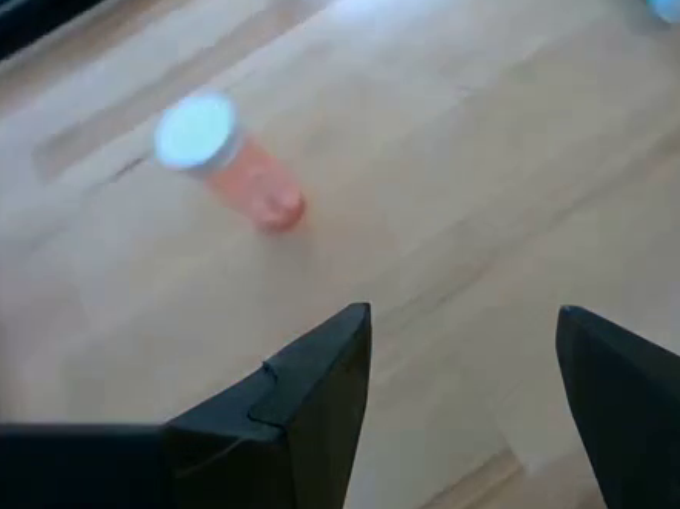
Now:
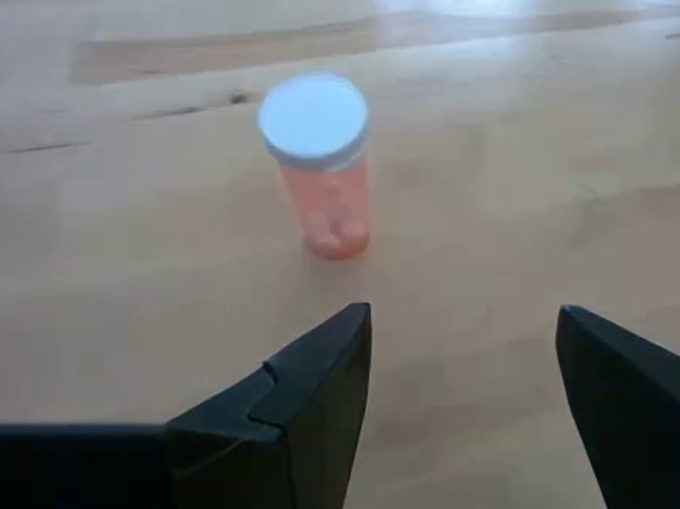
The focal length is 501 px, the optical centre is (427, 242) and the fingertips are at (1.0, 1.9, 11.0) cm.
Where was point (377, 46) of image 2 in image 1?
[260, 42]
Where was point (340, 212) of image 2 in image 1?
[271, 191]
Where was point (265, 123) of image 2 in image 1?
[165, 152]
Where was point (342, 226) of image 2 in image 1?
[279, 201]
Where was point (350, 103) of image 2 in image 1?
[219, 110]
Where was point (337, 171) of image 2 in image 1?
[228, 165]
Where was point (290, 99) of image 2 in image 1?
[177, 125]
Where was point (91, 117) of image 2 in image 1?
[68, 200]
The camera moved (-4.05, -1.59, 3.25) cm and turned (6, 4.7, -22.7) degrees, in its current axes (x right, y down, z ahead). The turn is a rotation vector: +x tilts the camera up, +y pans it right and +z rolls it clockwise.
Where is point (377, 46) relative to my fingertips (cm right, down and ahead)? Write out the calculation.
Match in image 1: (260, 42)
Lens distortion: small
Without the rotation = (260, 42) rotated by (-6, -4.7, 22.7) degrees = (302, 40)
Shift in x = 302 − 377 = -75 px
Pixels from centre = 302 − 427 = -125 px
Depth = (focal length × move right − pixels from centre × move ahead) ÷ shift = (501 × (-4.05) − (-125) × 3.25) ÷ (-75) = (-2029.05 − (-406.25)) ÷ (-75) = -1622.8 ÷ (-75) = 21.6 cm
Right of the camera = (x − centre x) × depth ÷ focal length = (377 − 427) × 21.6 ÷ 501 = -2.2 cm
Down from the camera = (y − centre y) × depth ÷ focal length = (46 − 242) × 21.6 ÷ 501 = -8.5 cm
Offset = (right, down, depth) − fingertips = (-2.2, -8.5, 21.6) − (1.0, 1.9, 11.0) = (-3.2, -10.4, 10.6) cm
Between the fingers? no
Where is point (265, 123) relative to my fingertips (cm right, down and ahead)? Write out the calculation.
Match in image 1: (165, 152)
Lens distortion: small
Without the rotation = (165, 152) rotated by (-6, -4.7, 22.7) degrees = (165, 98)
Shift in x = 165 − 265 = -100 px
Pixels from centre = 165 − 427 = -262 px
Depth = (focal length × move right − pixels from centre × move ahead) ÷ shift = (501 × (-4.05) − (-262) × 3.25) ÷ (-100) = (-2029.05 − (-851.5)) ÷ (-100) = -1177.55 ÷ (-100) = 11.8 cm
Right of the camera = (x − centre x) × depth ÷ focal length = (265 − 427) × 11.8 ÷ 501 = -3.8 cm
Down from the camera = (y − centre y) × depth ÷ focal length = (123 − 242) × 11.8 ÷ 501 = -2.8 cm
Offset = (right, down, depth) − fingertips = (-3.8, -2.8, 11.8) − (1.0, 1.9, 11.0) = (-4.8, -4.7, 0.8) cm
Between the fingers? no
